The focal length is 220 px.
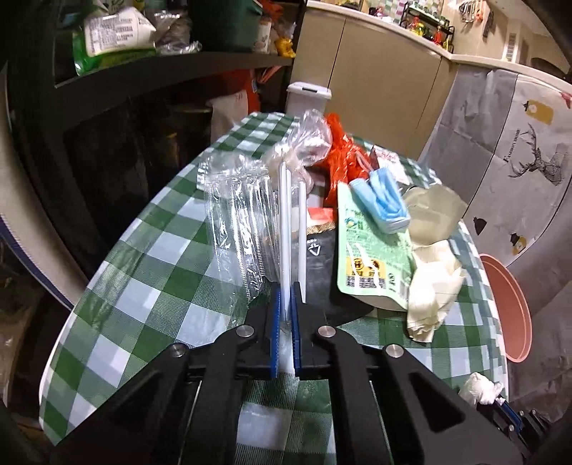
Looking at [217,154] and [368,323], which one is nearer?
[368,323]

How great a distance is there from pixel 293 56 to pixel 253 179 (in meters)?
1.013

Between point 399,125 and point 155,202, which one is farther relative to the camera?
point 399,125

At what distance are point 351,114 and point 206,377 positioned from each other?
127.9cm

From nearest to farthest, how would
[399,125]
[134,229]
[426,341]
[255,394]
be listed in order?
[255,394] → [426,341] → [134,229] → [399,125]

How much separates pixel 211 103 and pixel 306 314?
0.521 m

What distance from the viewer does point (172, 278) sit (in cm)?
16.0

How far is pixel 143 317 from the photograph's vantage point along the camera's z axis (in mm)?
131

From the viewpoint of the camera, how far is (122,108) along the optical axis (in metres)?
0.261

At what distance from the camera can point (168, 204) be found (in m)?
0.215

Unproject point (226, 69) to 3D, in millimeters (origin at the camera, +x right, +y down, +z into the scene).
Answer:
(-108, -295, 306)

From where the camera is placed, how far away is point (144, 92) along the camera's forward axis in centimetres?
15.7

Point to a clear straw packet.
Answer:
(247,229)

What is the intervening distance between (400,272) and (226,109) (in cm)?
53.6

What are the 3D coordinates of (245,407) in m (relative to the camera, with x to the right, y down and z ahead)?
(-0.026, 0.110, 0.105)

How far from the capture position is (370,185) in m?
0.215

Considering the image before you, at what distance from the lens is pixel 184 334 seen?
13.1 centimetres

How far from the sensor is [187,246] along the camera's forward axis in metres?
0.184
